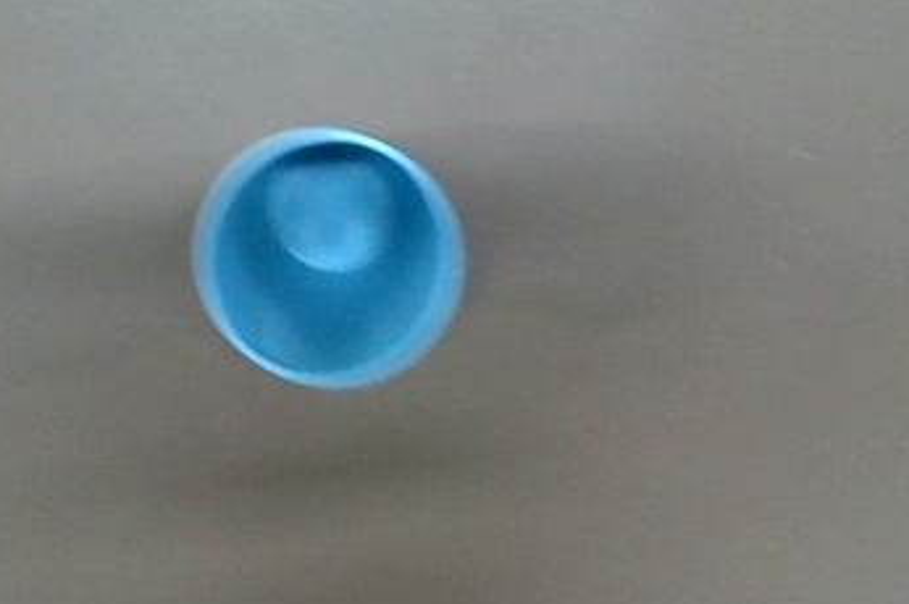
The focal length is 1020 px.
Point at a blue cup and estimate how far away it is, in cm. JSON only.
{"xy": [327, 242], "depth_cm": 41.6}
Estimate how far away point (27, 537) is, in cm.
45.8
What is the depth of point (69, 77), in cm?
38.8
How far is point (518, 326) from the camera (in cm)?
43.3
